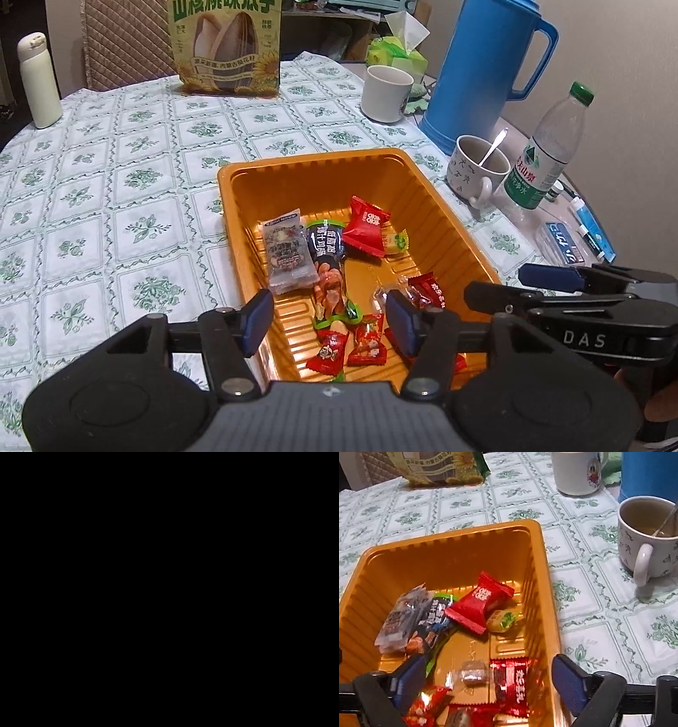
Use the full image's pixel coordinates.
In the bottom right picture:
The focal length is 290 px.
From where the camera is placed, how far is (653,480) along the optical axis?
351mm

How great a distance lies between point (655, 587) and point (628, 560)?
44 millimetres

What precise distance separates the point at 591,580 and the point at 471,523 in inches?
8.64

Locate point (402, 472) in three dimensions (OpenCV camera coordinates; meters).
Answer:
(-0.228, -0.255, 0.583)

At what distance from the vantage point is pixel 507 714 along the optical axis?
0.236 metres

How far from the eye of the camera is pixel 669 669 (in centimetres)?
23.5

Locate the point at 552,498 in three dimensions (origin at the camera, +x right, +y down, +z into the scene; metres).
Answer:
(0.075, -0.151, 0.477)

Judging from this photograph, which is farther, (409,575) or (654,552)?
(409,575)

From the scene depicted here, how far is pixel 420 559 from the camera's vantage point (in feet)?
1.112

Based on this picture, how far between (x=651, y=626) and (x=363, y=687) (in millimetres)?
267

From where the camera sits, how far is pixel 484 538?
1.073 feet

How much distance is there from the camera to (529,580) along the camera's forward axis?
11.46 inches

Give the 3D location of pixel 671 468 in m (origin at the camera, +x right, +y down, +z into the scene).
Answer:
(0.217, -0.157, 0.326)

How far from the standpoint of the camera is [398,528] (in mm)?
495

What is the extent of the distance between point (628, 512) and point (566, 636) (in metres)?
0.165

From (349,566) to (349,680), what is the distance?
25.1 cm

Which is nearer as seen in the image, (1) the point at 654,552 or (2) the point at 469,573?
(1) the point at 654,552

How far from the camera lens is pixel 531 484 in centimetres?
52.8

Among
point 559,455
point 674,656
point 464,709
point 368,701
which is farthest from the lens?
point 559,455

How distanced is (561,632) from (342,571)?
1.182 ft

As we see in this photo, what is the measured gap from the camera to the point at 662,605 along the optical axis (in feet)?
0.940

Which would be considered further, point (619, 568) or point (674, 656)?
point (619, 568)

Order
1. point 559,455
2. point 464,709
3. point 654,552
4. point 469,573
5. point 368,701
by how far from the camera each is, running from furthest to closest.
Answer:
point 559,455 → point 469,573 → point 654,552 → point 464,709 → point 368,701
